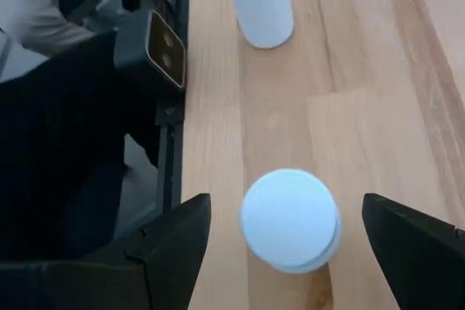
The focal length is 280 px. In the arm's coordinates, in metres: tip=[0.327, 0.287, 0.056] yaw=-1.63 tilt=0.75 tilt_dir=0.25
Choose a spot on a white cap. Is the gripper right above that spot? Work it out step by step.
White cap: pixel (289, 219)
Going straight down, the gripper lands at: (285, 203)
Gap right in the picture ≈ 0.002 m
Gap up in the picture ≈ -0.008 m
Picture right, in the arm's axes = (cos(yaw), sin(yaw)) = (cos(-1.63), sin(-1.63)) = (-0.059, -0.998)
Picture up, in the arm's axes = (-sin(yaw), cos(yaw)) = (0.998, -0.059)
Move = gap right × picture right + gap up × picture up = 0.002 × (-0.059, -0.998) + (-0.008) × (0.998, -0.059) = (-0.008, -0.002) m
Target = tip + move = (0.327, 0.287) + (-0.008, -0.002) = (0.319, 0.285) m
Length of the move = √((-0.008)² + (-0.002)²) = 0.008 m
Lined up (within 0.02 m)? 0.008 < 0.02, so yes
